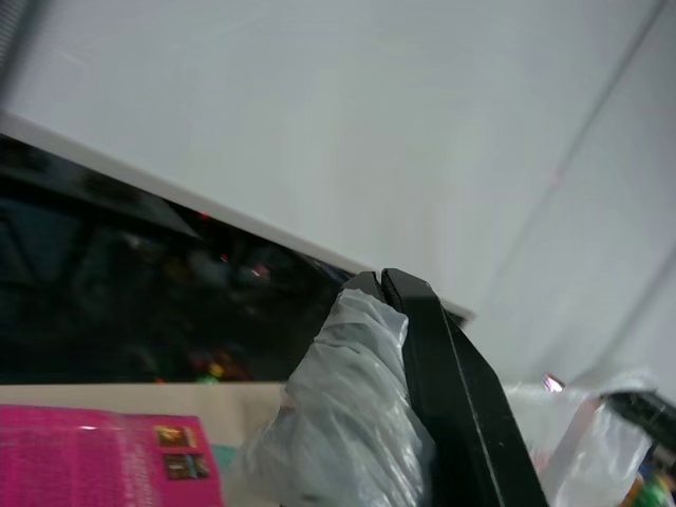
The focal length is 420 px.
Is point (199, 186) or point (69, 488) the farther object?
point (199, 186)

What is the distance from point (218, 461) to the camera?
48.8 centimetres

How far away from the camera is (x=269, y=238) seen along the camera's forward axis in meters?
0.724

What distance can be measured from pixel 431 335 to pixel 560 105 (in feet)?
3.201

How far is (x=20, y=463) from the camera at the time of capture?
13.08 inches

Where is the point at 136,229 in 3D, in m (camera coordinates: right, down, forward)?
(-0.407, -0.050, 0.846)

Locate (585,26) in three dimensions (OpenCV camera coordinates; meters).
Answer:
(0.498, -0.457, 0.830)

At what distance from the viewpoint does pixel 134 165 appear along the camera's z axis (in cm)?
54.8

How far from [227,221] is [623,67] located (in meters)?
0.894

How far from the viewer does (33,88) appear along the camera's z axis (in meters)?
0.452

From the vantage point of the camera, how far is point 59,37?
44.4 centimetres

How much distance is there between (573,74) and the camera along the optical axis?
2.804 feet

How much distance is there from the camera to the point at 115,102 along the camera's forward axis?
1.639ft

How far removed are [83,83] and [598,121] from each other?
977mm

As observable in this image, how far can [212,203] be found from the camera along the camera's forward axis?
0.636 metres

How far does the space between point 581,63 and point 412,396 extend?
3.341ft

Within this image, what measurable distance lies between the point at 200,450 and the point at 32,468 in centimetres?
15.6

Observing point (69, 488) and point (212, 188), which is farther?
point (212, 188)

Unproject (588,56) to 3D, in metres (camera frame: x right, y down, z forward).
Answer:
(0.519, -0.409, 0.854)

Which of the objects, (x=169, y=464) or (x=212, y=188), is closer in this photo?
(x=169, y=464)
